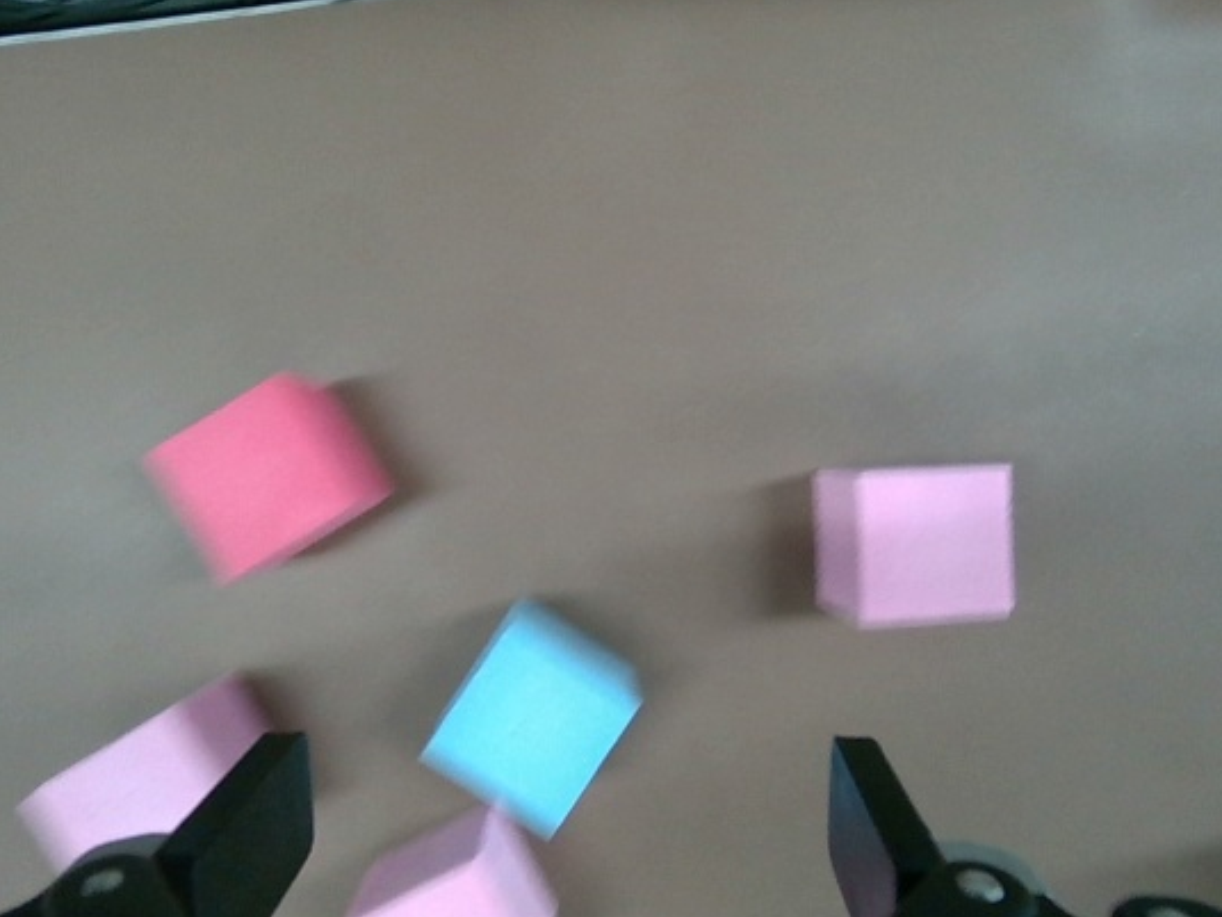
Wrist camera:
Q1. Does a 4 centimetres opening suffice to grasp the light blue block across its width?
a. No
b. Yes
A1. a

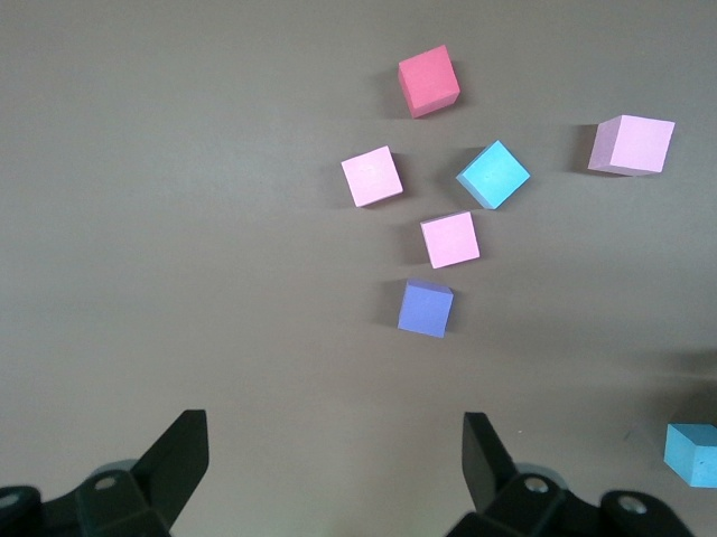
Q2. Does a 10 centimetres opening suffice to grasp the purple block across its width?
a. Yes
b. No
A2. a

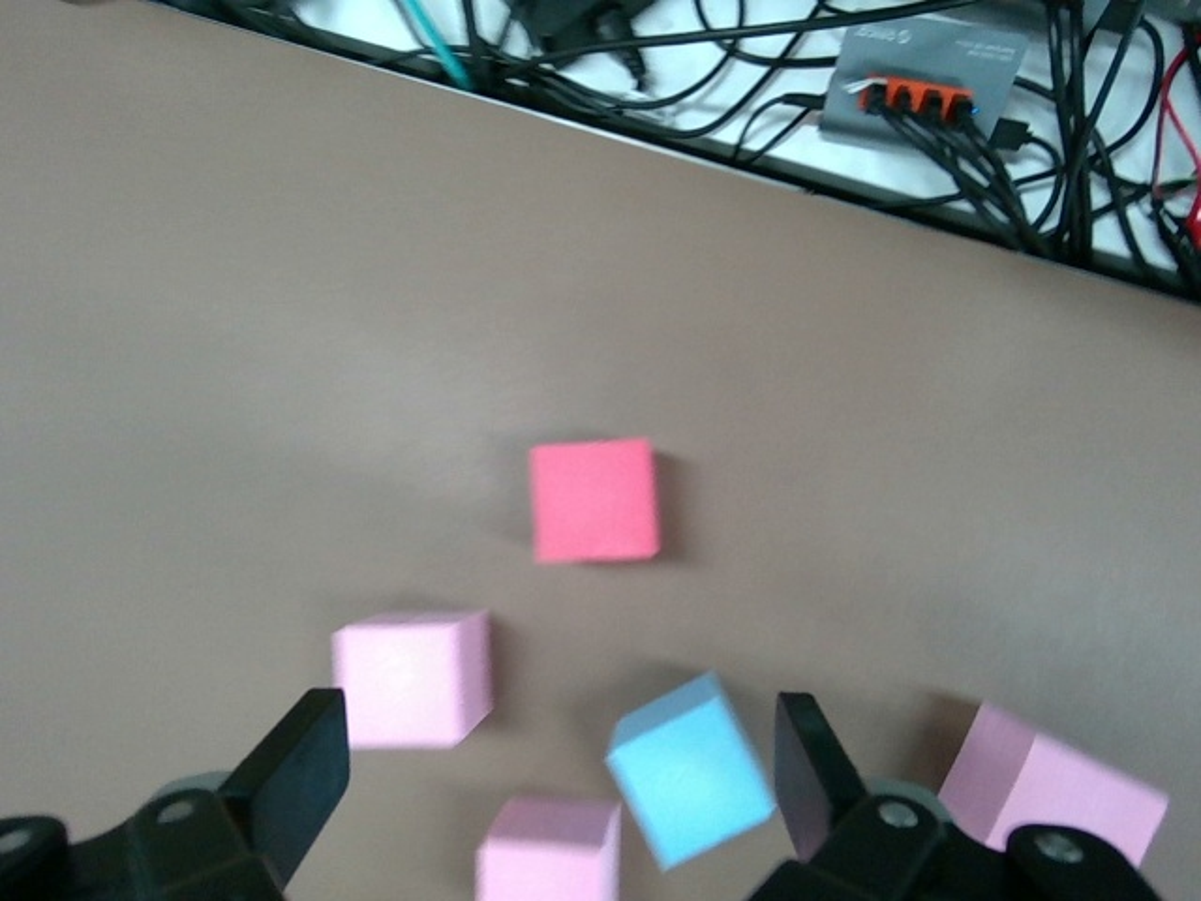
Q3. Does a 3 centimetres opening suffice to grasp the red block seen at x=595, y=498 across its width?
a. Yes
b. No
A3. b

